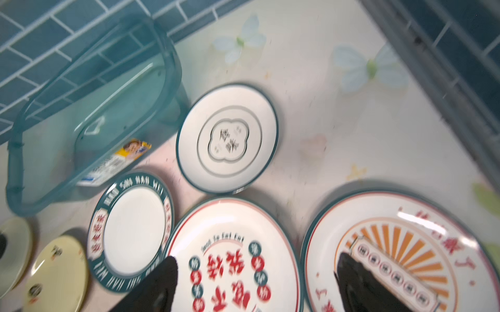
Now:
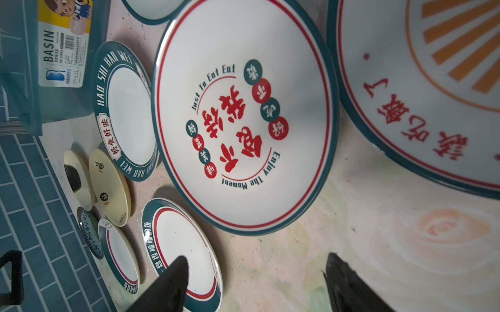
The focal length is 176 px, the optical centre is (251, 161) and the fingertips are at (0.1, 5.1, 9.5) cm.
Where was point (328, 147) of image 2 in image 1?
out of view
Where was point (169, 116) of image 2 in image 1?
[179, 248]
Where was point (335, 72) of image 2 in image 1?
[302, 279]
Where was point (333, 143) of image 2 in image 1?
out of view
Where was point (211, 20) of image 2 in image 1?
[239, 210]
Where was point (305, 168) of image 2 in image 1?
out of view
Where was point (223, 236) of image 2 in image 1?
out of view
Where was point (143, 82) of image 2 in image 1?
[165, 210]
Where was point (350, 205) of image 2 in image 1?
out of view
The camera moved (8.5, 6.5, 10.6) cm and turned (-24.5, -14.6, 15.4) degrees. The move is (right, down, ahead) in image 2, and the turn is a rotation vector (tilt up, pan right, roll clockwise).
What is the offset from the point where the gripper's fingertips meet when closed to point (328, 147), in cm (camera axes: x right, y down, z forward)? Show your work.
Match in image 1: out of view, so can't triangulate
Estimated depth ~ 12.7 cm
Right of the camera = (x - centre x) * depth / focal length = (328 - 251) * 12.7 / 176 = 5.6 cm
Down from the camera = (y - centre y) * depth / focal length = (147 - 161) * 12.7 / 176 = -1.0 cm
From the fingertips = (right, down, depth) - fingertips = (5.6, -1.0, 12.7) - (0.1, 5.1, 9.5) = (5.5, -6.1, 3.2) cm
Is that point where the fingertips would close? no
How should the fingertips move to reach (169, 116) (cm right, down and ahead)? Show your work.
Match in image 1: (179, 248)
Lens distortion: small
With the camera's turn undone = (179, 248) rotated by (24.5, 14.6, -15.4) degrees = (244, 172)
Disparity in x = 244 - 169 = 75 px
Pixels from centre = 244 - 251 = -7 px
Depth = (focal length * move right - pixels from centre * move ahead) / disparity = (176 * 8.5 - (-7) * 10.6) / 75 = (1496 - (-74.2)) / 75 = 1570.2 / 75 = 20.9 cm
Right of the camera ~ -9.8 cm
Down from the camera ~ -4.9 cm
From the fingertips = (right, down, depth) - fingertips = (-9.8, -4.9, 20.9) - (0.1, 5.1, 9.5) = (-9.9, -10.0, 11.4) cm
Is that point where the fingertips would close? no
